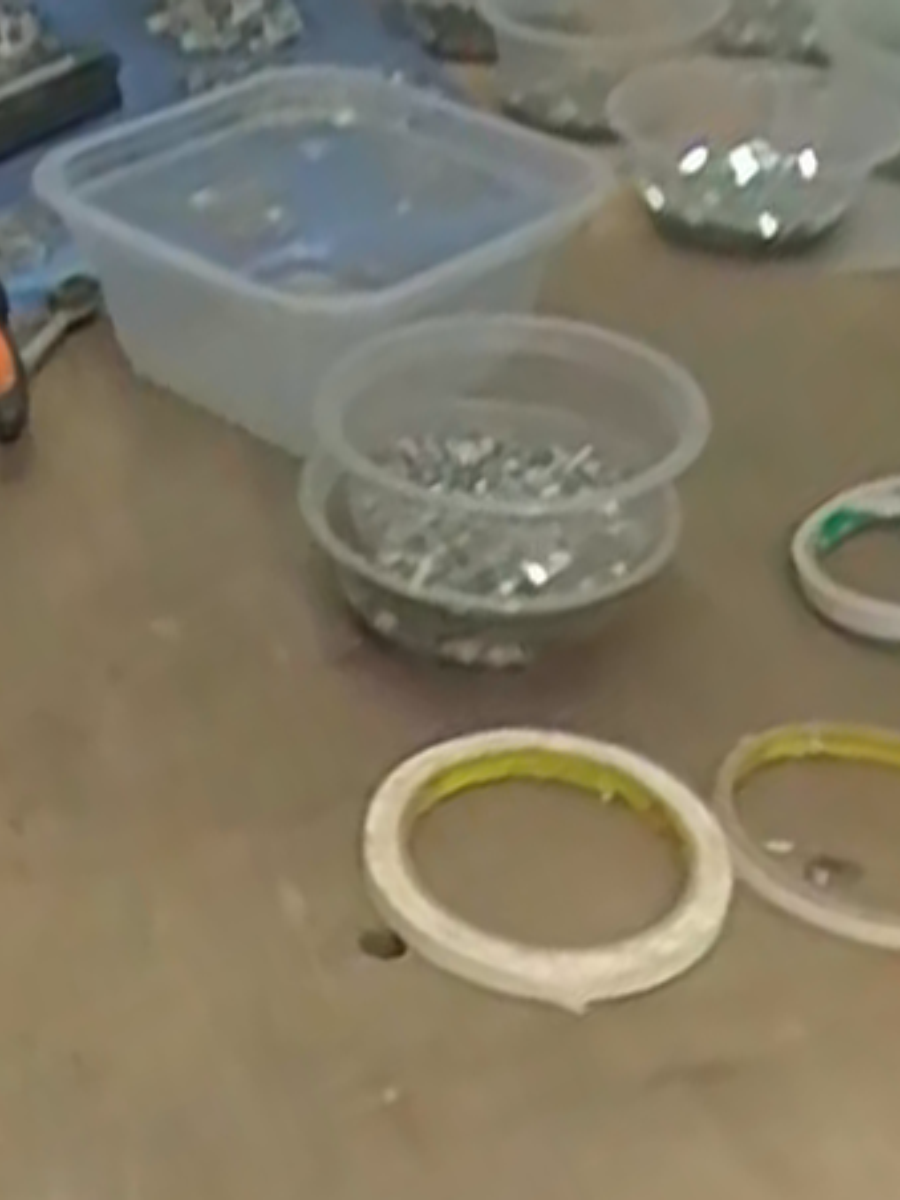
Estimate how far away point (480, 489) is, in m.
0.60
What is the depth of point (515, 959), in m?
0.55
